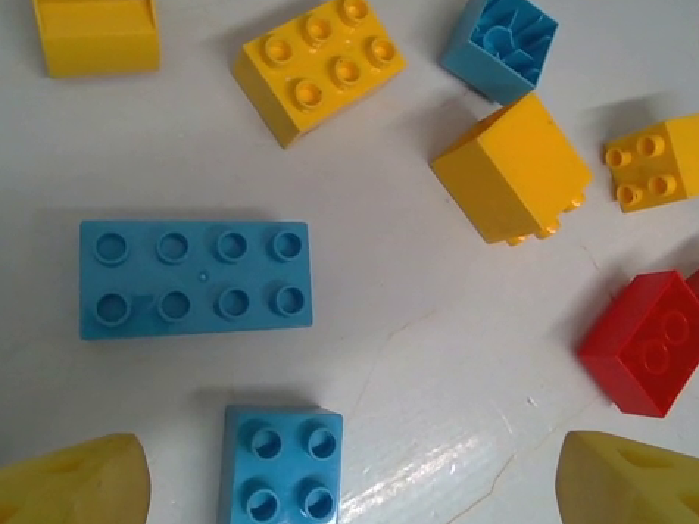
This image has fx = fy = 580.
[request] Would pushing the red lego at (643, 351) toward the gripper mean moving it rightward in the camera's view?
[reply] no
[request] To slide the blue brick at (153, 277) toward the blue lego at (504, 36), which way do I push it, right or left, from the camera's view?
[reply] right
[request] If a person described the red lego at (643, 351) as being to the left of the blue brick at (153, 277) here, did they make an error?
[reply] yes
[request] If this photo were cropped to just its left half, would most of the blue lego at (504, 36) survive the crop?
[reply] no
